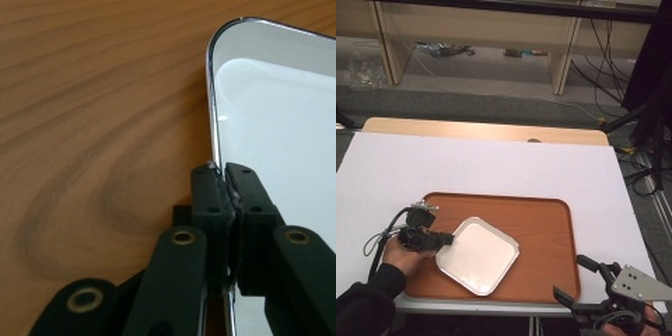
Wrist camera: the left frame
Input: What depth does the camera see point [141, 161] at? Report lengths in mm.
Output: about 117mm
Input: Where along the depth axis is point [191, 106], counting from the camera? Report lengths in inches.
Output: about 5.2in
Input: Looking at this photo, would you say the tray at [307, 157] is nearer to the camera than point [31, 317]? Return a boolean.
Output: false
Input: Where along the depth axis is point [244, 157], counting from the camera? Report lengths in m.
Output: about 0.114m
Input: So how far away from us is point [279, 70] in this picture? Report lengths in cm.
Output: about 14.6cm
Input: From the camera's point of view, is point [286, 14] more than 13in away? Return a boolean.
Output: false
